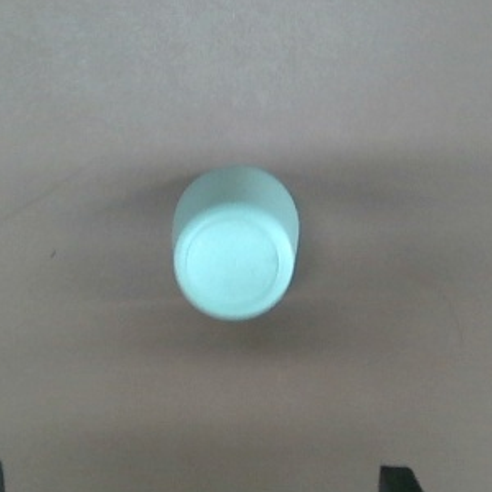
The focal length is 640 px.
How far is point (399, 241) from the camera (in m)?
0.382
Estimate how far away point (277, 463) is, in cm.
41.6
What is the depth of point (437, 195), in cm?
37.5
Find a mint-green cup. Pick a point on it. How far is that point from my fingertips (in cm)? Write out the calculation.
Where the fingertips would meet: pixel (198, 481), depth ≈ 16.4 cm
Mint-green cup: pixel (233, 235), depth ≈ 29.9 cm
Forward = object depth - fingertip depth = 29.9 - 16.4 = 13.5 cm
Right of the fingertips ≈ 0.8 cm
Down from the fingertips ≈ -6.7 cm
Straight-line distance = sqrt(forward^2 + right^2 + down^2) = sqrt(13.5^2 + 0.8^2 + (-6.7)^2) = 15.1 cm
